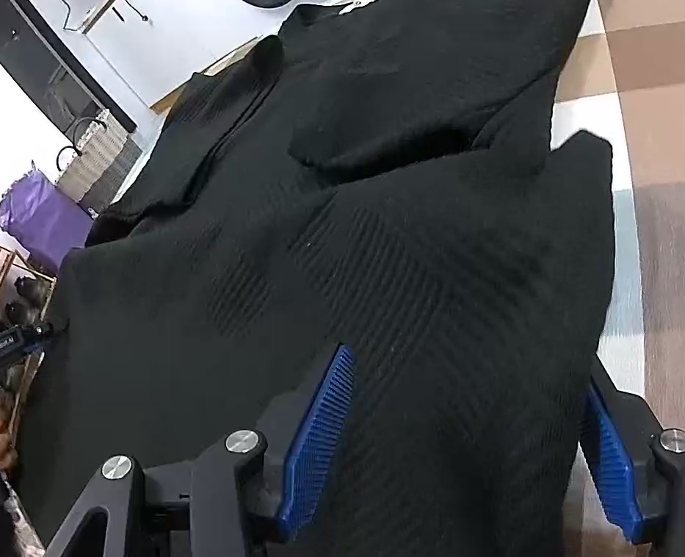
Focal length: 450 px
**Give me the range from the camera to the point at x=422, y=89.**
The point at x=422, y=89 lies at roughly 27.1 cm from the camera.

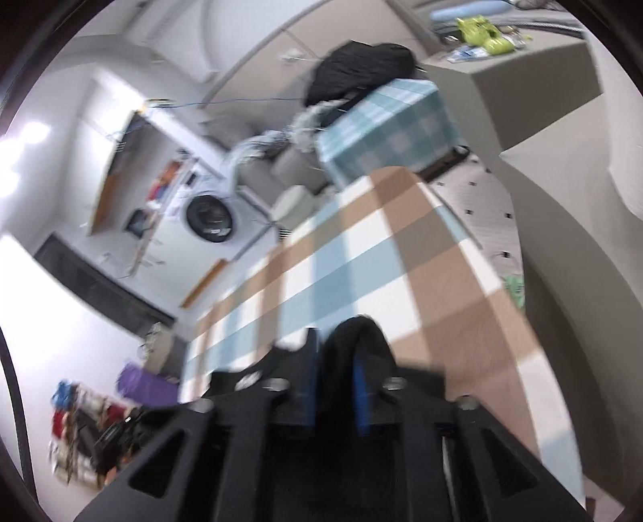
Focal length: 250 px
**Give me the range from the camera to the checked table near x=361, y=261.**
The checked table near x=361, y=261 lies at roughly 33.2 cm from the camera.

